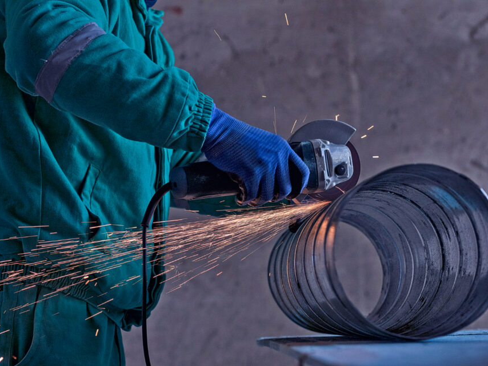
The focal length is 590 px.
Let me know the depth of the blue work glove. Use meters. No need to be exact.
0.92 m.
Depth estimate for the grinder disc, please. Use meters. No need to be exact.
1.01 m.
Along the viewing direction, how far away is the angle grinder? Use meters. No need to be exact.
0.95 m.
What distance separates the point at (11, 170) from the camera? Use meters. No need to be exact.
0.92 m.
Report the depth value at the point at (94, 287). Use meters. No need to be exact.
0.96 m.
